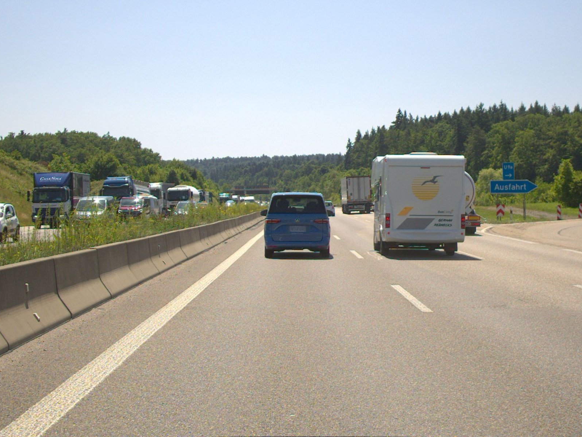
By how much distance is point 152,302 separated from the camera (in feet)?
62.8

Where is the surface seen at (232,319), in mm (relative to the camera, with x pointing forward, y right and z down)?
(16314, -767, 1310)

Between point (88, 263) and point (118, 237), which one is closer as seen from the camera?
point (88, 263)

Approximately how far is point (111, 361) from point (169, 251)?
53.0ft

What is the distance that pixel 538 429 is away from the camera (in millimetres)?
8455

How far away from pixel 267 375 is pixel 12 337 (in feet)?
9.99

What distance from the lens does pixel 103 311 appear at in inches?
684

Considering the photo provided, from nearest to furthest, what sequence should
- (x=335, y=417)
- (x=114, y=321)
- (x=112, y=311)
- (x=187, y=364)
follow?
1. (x=335, y=417)
2. (x=187, y=364)
3. (x=114, y=321)
4. (x=112, y=311)

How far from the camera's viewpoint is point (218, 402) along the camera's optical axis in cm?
956

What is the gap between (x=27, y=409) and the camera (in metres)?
9.26

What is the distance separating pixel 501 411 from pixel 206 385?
2.60m

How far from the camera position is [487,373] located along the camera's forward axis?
11280 millimetres

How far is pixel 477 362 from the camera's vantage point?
472 inches

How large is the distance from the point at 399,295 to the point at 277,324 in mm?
5419

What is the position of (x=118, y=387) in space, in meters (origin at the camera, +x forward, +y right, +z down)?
(10.30, -1.42, 1.38)

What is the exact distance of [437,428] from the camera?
855 cm

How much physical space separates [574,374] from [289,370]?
2585 mm

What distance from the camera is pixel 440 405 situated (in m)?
9.59

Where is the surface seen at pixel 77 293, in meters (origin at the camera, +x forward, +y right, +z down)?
(16.63, -2.84, 0.99)

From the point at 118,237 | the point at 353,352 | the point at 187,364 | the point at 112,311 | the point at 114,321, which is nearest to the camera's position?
the point at 187,364

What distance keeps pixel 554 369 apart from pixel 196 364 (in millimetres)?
3356

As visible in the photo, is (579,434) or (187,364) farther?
(187,364)
